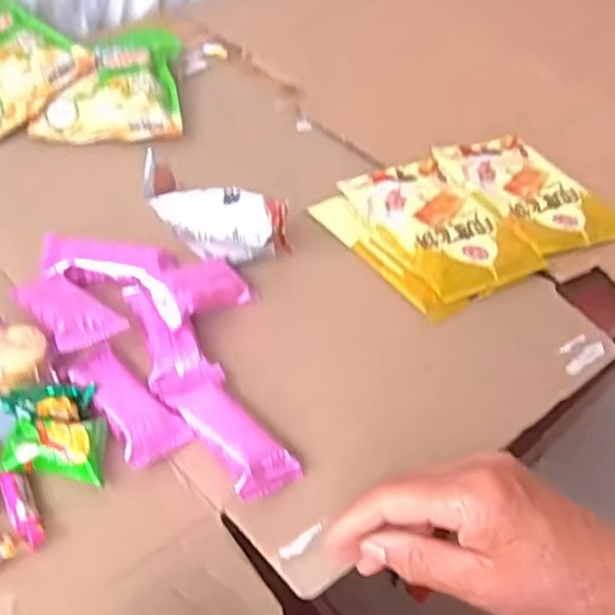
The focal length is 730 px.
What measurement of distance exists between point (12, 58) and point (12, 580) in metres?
0.481

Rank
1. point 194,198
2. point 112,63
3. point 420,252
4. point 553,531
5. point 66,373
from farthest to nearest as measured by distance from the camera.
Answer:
point 112,63 > point 420,252 > point 194,198 > point 66,373 > point 553,531

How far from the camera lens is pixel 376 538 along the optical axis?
0.338 m

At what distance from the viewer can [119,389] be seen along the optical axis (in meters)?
0.445

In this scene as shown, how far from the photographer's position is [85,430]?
16.35 inches

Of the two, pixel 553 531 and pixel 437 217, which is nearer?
pixel 553 531

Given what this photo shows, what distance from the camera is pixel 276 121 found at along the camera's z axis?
71.0 cm

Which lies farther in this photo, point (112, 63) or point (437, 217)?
point (112, 63)

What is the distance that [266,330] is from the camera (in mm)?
521

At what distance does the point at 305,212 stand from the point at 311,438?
0.219m

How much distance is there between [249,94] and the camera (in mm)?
740

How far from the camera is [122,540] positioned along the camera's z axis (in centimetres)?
39.4

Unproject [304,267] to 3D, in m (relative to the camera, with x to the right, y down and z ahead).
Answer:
(-0.004, -0.027, 0.571)

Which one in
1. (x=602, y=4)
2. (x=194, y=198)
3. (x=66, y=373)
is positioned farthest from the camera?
(x=602, y=4)

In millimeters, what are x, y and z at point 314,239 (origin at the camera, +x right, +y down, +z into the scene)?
(4, -50, 593)

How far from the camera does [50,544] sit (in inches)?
15.04

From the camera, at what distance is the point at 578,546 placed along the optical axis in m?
0.306

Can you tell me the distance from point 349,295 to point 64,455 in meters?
0.246

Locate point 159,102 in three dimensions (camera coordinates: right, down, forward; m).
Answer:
(-0.131, -0.174, 0.668)

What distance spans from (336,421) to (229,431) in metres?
0.078

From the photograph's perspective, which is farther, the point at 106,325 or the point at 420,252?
the point at 420,252

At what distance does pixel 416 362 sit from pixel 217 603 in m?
0.221

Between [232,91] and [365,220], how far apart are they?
221 mm
